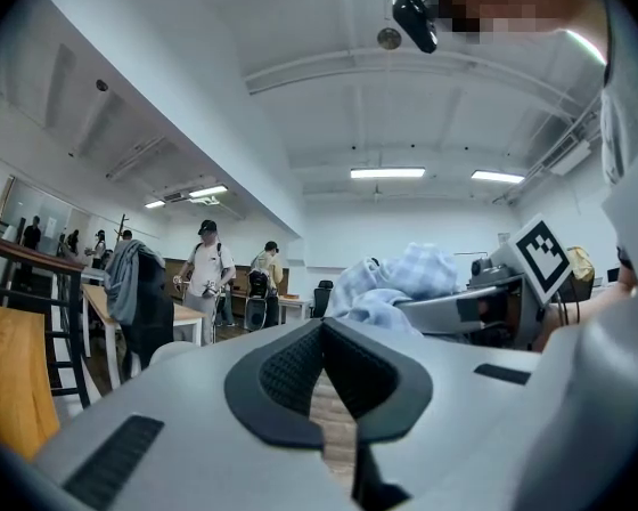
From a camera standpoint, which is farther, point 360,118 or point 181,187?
point 181,187

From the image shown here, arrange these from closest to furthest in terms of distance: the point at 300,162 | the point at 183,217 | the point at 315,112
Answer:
1. the point at 315,112
2. the point at 300,162
3. the point at 183,217

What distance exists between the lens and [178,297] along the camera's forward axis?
412.1 cm

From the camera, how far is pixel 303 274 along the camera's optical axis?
3.656m

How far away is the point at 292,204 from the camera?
122.60 inches

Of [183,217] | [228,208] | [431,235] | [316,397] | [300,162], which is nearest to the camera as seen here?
[316,397]

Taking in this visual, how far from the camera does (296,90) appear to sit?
5.202 ft

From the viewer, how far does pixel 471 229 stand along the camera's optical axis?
3102mm

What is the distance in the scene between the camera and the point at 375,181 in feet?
10.675

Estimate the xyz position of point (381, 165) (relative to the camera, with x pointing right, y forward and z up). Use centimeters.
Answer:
(112.6, 274.5, 160.9)

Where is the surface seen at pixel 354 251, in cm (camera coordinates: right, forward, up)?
(75.9, 358.2, 8.1)

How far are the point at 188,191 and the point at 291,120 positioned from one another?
277.9cm

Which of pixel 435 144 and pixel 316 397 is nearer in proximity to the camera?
pixel 316 397

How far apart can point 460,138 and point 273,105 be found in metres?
2.954

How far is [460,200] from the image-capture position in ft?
10.638

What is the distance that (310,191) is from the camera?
359.9 cm

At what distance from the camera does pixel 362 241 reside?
141.16 inches

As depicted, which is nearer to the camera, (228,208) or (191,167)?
(191,167)

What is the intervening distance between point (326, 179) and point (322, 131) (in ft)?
3.663

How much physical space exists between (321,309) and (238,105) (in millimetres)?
3484

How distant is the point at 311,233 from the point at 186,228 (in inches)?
156.65

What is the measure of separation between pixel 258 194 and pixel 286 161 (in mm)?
1131

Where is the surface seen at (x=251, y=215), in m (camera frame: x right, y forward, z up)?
(-1.775, 4.227, 1.038)
